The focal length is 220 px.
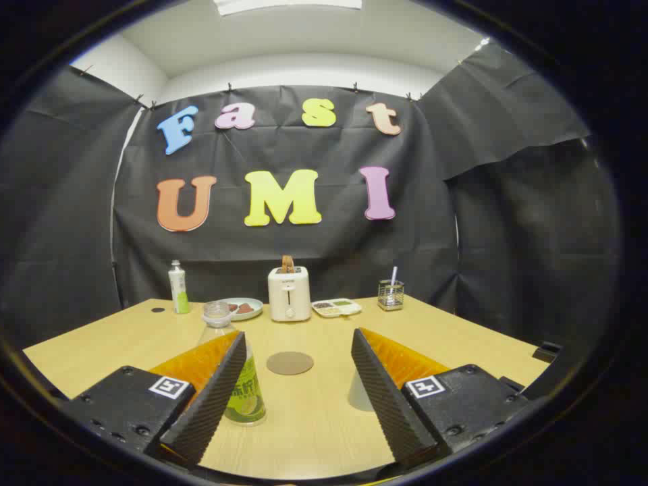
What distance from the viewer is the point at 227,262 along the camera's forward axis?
83.7 centimetres

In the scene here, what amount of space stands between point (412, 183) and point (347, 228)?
46.5 cm

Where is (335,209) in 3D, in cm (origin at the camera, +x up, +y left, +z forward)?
(16.7, -5.3, 94.2)

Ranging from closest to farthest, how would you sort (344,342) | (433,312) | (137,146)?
(344,342) < (433,312) < (137,146)

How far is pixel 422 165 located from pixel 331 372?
1160 millimetres

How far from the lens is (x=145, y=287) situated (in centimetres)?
73.9

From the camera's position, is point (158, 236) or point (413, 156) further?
point (413, 156)

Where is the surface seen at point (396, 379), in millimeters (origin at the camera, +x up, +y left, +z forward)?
(-75, -37, 80)

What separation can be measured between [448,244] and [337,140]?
32.92 inches

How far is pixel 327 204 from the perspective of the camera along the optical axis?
0.94 meters

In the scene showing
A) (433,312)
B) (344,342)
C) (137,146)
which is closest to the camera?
(344,342)

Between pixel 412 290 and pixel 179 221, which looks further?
pixel 412 290

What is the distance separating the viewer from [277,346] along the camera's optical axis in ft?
1.44

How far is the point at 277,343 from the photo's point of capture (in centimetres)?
46.0

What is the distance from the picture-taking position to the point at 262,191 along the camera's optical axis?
897 millimetres

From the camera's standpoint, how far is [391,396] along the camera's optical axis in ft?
0.22

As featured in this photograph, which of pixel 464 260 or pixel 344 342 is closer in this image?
pixel 344 342

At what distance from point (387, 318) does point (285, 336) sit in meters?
0.31

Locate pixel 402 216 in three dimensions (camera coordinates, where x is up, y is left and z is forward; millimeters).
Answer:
(149, -385, 1005)

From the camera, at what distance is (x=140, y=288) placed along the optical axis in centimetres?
72.9

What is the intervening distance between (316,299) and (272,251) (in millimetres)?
301

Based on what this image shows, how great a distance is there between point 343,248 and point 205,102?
1.23m

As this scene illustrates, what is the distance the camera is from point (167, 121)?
31.42 inches
